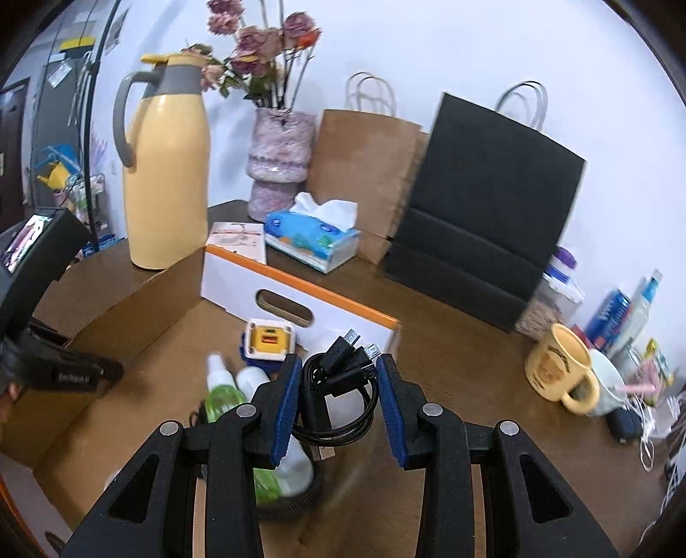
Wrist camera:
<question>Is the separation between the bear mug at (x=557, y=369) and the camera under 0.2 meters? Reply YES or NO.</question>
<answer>NO</answer>
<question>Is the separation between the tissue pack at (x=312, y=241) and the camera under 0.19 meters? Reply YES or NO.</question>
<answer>NO</answer>
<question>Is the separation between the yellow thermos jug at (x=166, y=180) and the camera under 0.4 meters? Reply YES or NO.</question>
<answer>YES</answer>
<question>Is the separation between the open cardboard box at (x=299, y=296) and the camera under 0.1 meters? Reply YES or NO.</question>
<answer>NO</answer>
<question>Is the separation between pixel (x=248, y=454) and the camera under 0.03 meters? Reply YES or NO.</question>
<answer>NO</answer>
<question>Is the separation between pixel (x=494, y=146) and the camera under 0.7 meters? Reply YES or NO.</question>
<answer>YES</answer>
